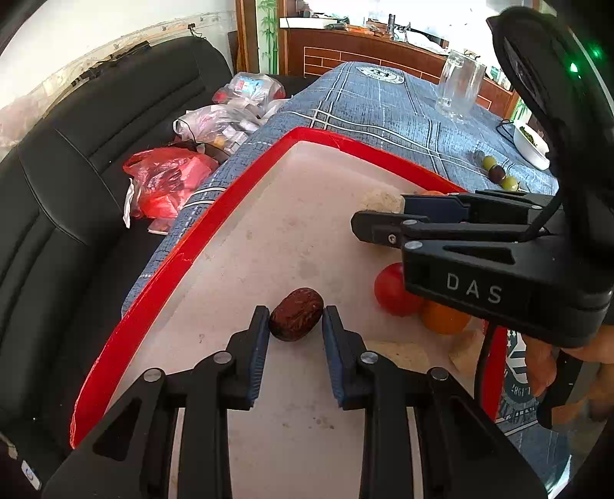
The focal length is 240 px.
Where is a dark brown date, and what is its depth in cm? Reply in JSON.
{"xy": [297, 314], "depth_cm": 11.0}
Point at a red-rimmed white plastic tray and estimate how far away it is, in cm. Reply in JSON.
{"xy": [276, 234], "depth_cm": 15.8}
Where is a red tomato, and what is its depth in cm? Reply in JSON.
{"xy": [393, 298], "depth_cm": 11.7}
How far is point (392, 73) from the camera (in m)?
0.446
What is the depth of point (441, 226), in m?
0.082
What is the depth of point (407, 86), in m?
0.401
